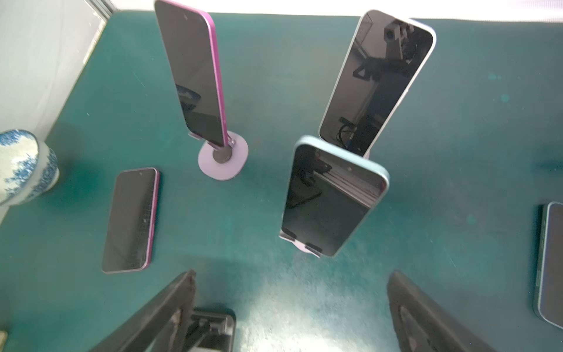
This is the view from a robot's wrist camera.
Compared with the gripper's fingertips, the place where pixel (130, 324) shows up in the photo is lower.
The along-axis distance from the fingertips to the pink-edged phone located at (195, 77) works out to 177mm.
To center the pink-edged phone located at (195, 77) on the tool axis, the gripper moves 105mm left and 77mm up.
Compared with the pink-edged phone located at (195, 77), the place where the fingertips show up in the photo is lower.
